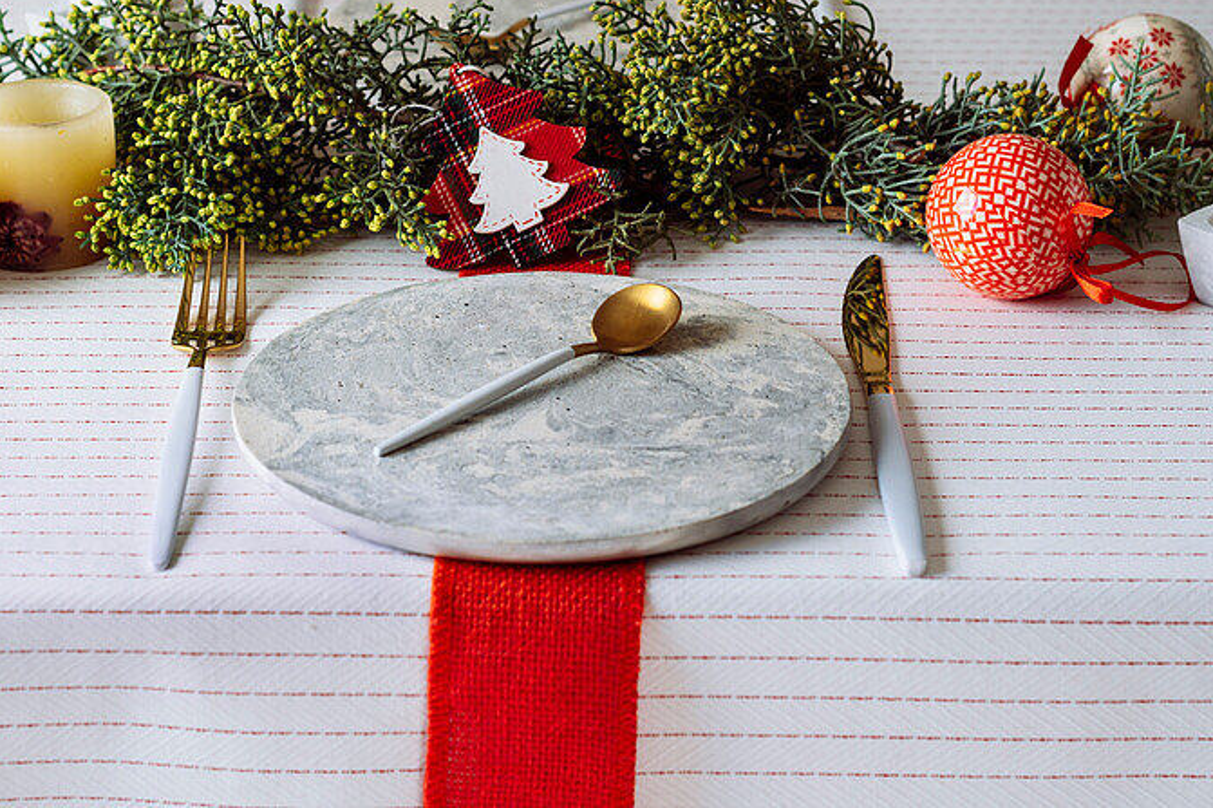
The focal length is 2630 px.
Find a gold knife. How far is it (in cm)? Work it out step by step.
Location: (883, 411)
Endpoints: (868, 255), (912, 573)
Span in the image = √((912 − 868)² + (573 − 255)²) = 321 px
Real span ≈ 10.3 cm
Depth = focal length × real span ÷ span in the image = 2630 × 10.3 ÷ 321 = 84.4 cm
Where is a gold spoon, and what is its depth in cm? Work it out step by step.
Location: (613, 335)
Endpoints: (375, 450), (677, 295)
Span in the image = √((677 − 375)² + (450 − 295)²) = 339 px
Real span ≈ 11.1 cm
Depth = focal length × real span ÷ span in the image = 2630 × 11.1 ÷ 339 = 86.1 cm
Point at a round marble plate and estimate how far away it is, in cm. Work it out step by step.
Location: (545, 434)
Endpoints: (235, 416), (843, 429)
Span in the image = √((843 − 235)² + (429 − 416)²) = 608 px
Real span ≈ 18.7 cm
Depth = focal length × real span ÷ span in the image = 2630 × 18.7 ÷ 608 = 80.9 cm
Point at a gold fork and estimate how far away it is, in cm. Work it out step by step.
Location: (190, 396)
Endpoints: (158, 568), (225, 237)
Span in the image = √((225 − 158)² + (568 − 237)²) = 338 px
Real span ≈ 10.9 cm
Depth = focal length × real span ÷ span in the image = 2630 × 10.9 ÷ 338 = 84.8 cm
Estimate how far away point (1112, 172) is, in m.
0.96
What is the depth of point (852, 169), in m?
0.98
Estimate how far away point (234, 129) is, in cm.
92.9
